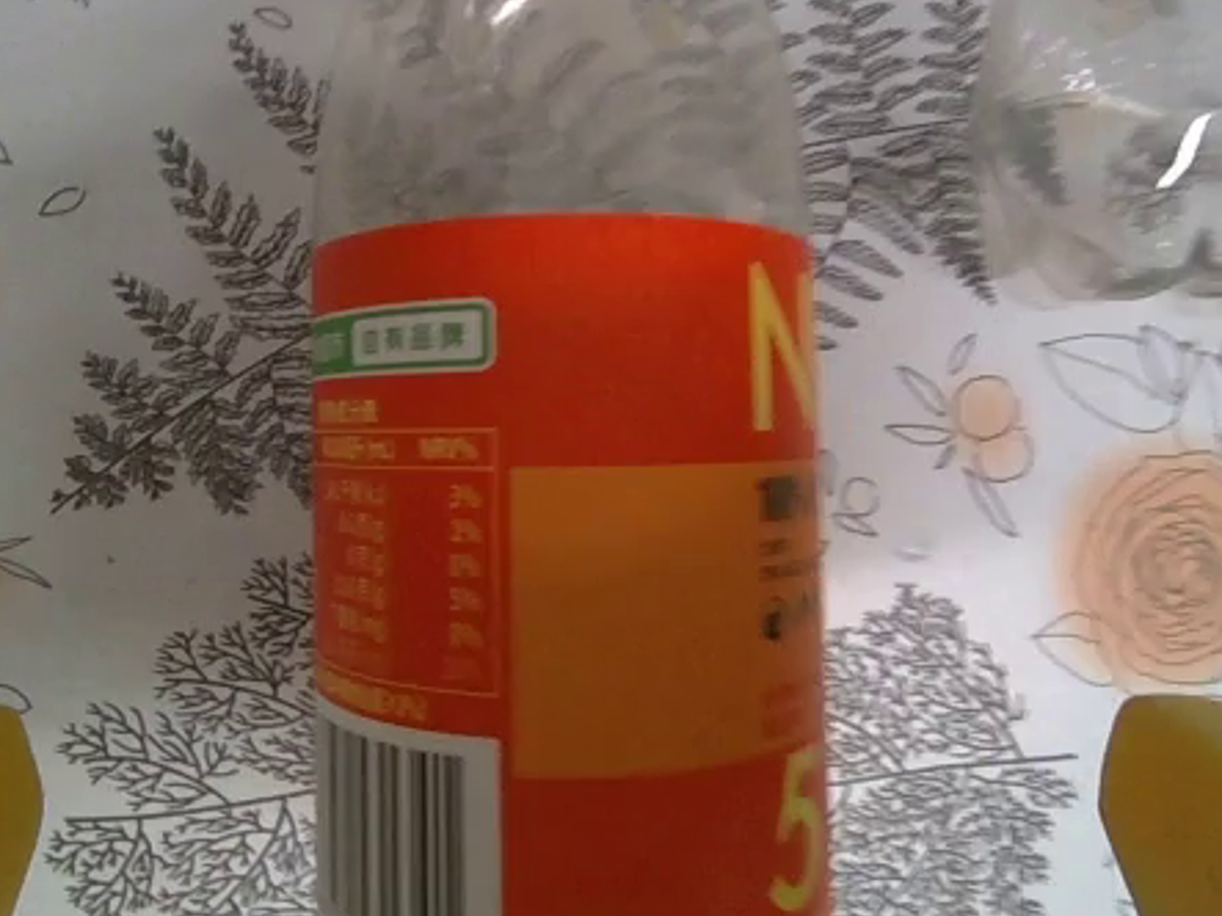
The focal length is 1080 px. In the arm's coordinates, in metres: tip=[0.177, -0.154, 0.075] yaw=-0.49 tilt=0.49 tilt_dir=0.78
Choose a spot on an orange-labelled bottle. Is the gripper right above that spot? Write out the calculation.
Orange-labelled bottle: pixel (566, 522)
Where the gripper would land: (562, 739)
Error right in the image ≈ 0.000 m
Error up in the image ≈ 0.019 m
Image right, in the arm's axes = (cos(yaw), sin(yaw)) = (cos(-0.49), sin(-0.49)) = (0.882, -0.471)
Image up, in the arm's axes = (-sin(yaw), cos(yaw)) = (0.471, 0.882)
Move = error right × image right + error up × image up = 0.000 × (0.882, -0.471) + 0.019 × (0.471, 0.882) = (0.009, 0.017) m
Goal = tip + move = (0.177, -0.154) + (0.009, 0.017) = (0.186, -0.137) m
Length of the move = √(0.009² + 0.017²) = 0.019 m
Lined up (within 0.02 m)? 0.019 < 0.02, so yes
